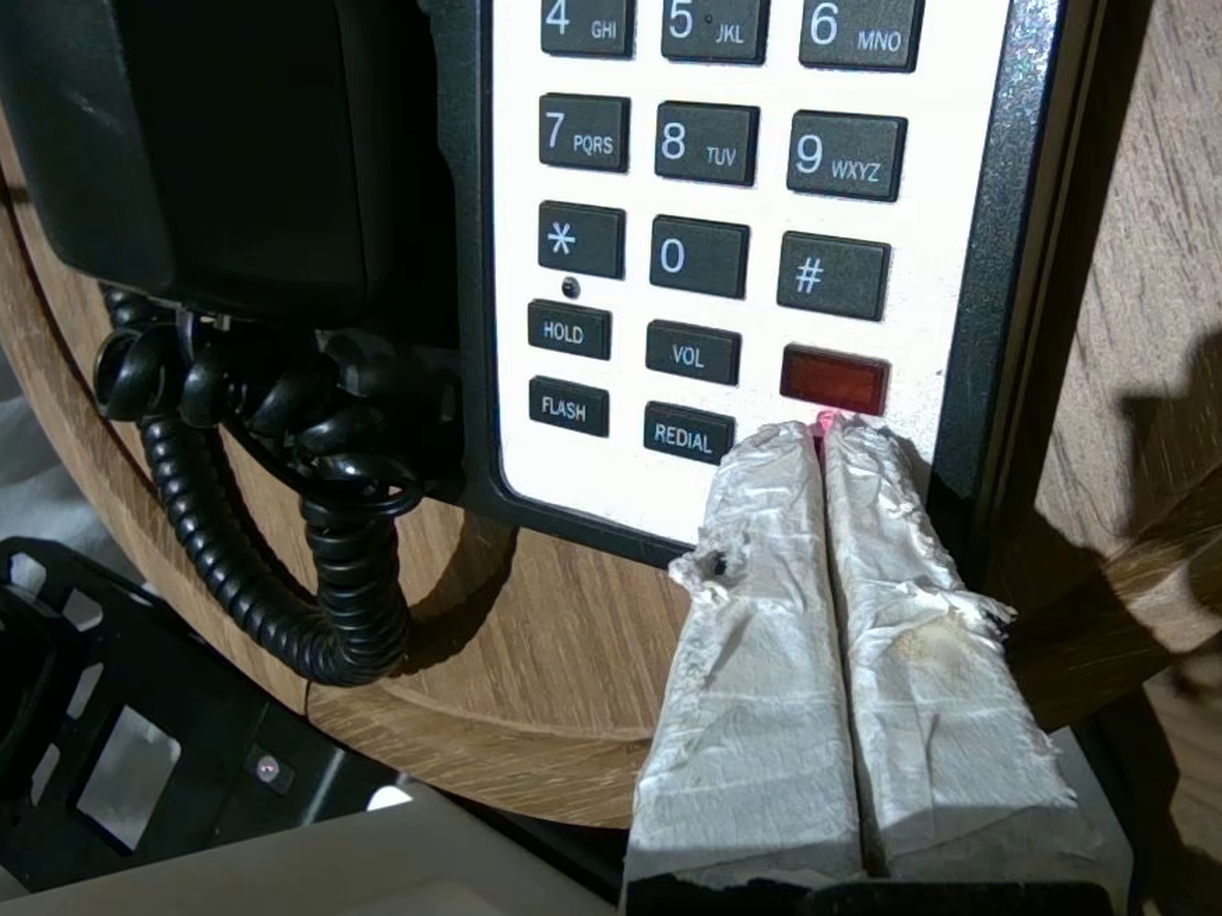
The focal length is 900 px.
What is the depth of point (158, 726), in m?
0.451
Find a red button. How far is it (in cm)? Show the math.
Pixel: (835, 377)
Edges: (783, 370), (886, 389)
Size in pixels = sqrt((886 - 783)^2 + (389 - 370)^2) = 105 px
True size: about 1.5 cm
Depth = focal length * true size / size in pixels = 900 * 1.5 / 105 = 12.9 cm
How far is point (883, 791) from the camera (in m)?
0.075
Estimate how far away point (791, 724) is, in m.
0.079
